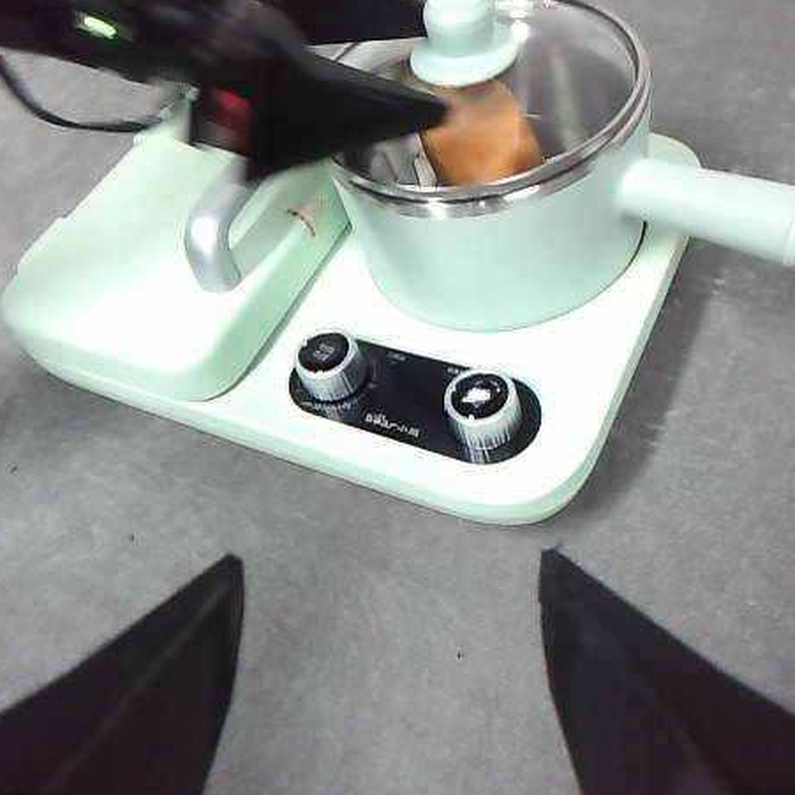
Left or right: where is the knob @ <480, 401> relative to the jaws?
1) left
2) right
2)
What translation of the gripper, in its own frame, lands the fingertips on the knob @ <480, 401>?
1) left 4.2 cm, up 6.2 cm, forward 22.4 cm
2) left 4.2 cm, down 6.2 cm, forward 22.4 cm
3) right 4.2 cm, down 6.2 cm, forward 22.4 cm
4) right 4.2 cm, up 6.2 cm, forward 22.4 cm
3)
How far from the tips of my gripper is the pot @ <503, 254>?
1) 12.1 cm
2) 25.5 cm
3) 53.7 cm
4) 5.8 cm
2)
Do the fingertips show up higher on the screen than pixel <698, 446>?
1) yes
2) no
2)
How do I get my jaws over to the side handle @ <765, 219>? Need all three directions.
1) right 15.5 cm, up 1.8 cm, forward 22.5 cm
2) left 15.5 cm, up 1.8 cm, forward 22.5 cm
1)
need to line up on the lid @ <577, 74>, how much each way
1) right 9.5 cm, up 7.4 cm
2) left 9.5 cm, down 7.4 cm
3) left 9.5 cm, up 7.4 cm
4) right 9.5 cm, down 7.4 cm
1)
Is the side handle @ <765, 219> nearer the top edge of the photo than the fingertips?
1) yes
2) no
1)
